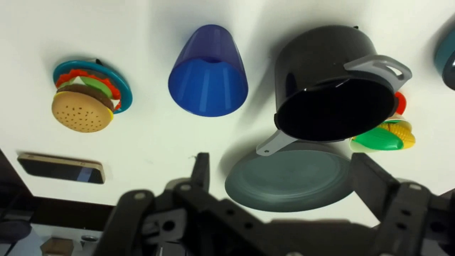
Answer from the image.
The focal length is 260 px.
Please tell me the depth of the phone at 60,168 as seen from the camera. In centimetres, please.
Approximately 49 cm.
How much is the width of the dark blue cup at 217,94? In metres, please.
About 0.07 m across.
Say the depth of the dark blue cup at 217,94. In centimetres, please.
Estimated at 26 cm.
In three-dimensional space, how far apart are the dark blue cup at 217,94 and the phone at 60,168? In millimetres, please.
Approximately 403 mm.
